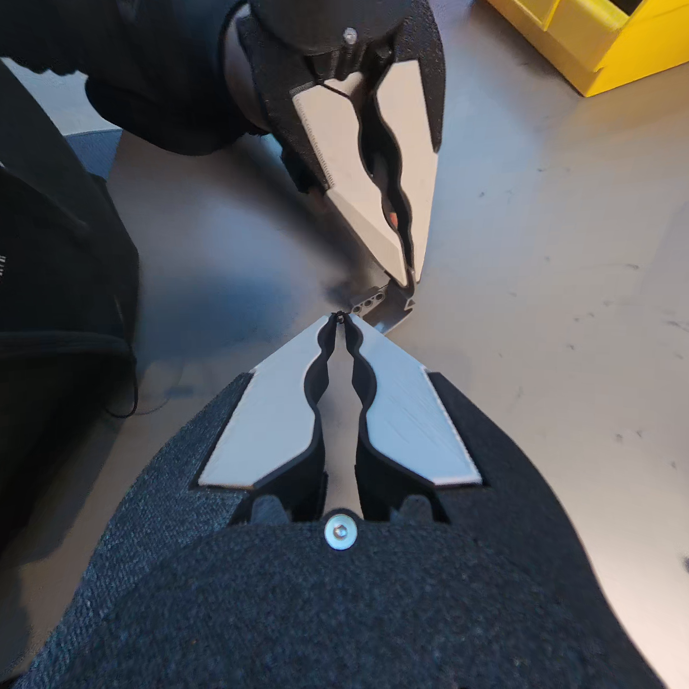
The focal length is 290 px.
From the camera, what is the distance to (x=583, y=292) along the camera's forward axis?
191 mm

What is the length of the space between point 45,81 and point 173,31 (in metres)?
0.269

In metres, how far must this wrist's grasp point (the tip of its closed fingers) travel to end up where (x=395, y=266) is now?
0.039

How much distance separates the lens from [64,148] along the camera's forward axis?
187mm

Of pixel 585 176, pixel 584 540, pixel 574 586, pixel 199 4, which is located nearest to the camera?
pixel 574 586

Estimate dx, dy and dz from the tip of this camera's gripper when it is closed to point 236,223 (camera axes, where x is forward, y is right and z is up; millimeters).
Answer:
(79, -87, 83)

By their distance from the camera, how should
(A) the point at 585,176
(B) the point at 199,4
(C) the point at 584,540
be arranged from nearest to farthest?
(C) the point at 584,540 → (B) the point at 199,4 → (A) the point at 585,176

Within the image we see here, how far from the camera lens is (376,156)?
164 mm

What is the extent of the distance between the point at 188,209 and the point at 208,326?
0.366ft

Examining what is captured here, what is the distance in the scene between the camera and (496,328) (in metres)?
0.188

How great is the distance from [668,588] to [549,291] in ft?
0.536

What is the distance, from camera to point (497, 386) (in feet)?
0.577

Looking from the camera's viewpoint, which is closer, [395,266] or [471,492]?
[471,492]

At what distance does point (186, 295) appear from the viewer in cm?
21.4

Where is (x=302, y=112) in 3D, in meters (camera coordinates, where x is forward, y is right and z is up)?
(0.131, -0.019, 0.105)

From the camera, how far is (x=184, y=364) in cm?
19.7

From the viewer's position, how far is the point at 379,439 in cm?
7.3

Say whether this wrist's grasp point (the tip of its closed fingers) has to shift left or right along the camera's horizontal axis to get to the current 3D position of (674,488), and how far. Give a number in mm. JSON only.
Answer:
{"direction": "right", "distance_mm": 174}

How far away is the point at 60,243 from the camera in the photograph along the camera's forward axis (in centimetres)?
16.6

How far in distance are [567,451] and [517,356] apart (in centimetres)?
5.8

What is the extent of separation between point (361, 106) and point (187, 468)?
0.606 feet

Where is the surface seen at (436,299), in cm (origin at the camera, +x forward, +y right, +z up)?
(19.8, 6.3, 3.1)

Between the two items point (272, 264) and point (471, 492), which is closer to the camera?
point (471, 492)

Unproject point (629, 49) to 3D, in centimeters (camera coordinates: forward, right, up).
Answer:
(21.1, 20.8, 21.5)

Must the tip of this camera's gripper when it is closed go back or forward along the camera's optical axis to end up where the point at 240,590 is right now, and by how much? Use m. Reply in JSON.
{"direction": "back", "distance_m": 0.108}

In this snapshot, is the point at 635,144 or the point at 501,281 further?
the point at 635,144

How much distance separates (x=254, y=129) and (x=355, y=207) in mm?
151
